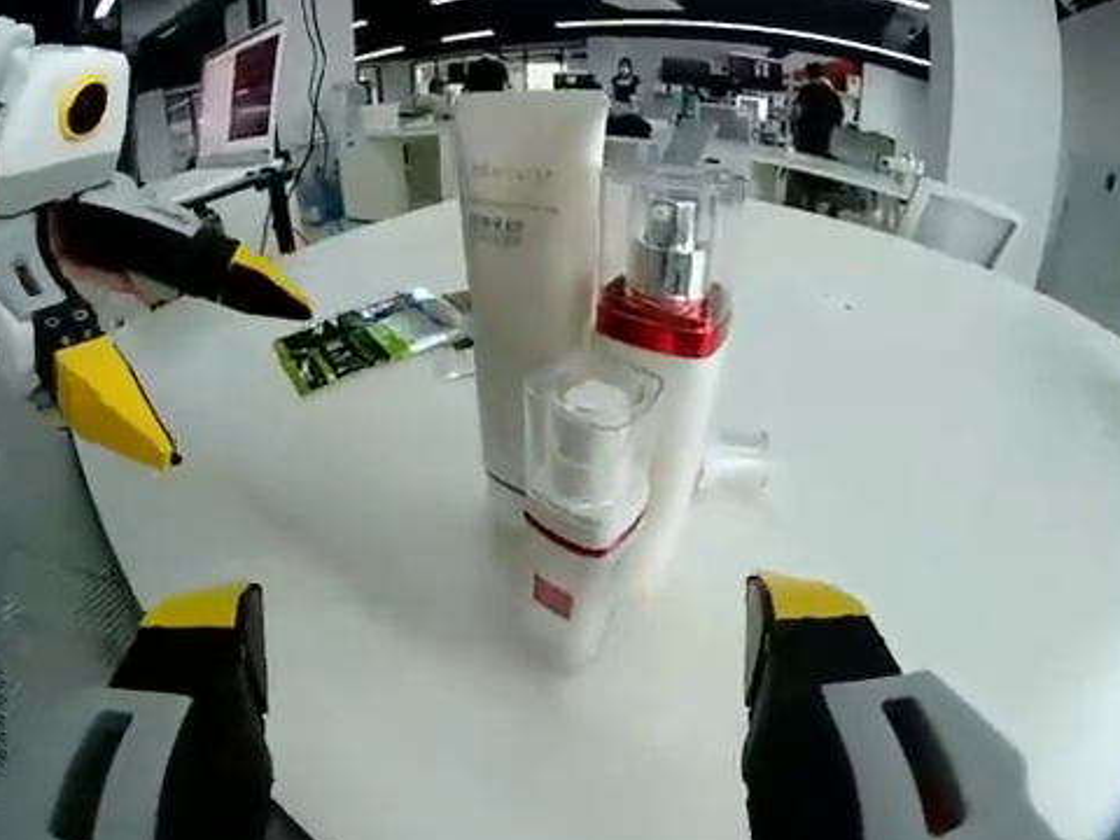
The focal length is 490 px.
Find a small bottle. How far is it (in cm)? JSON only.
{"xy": [591, 402], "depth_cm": 11.3}
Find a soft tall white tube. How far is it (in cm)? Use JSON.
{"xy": [528, 145], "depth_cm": 14.4}
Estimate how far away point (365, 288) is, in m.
0.521
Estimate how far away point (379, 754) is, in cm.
13.3
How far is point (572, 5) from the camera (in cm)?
442.6
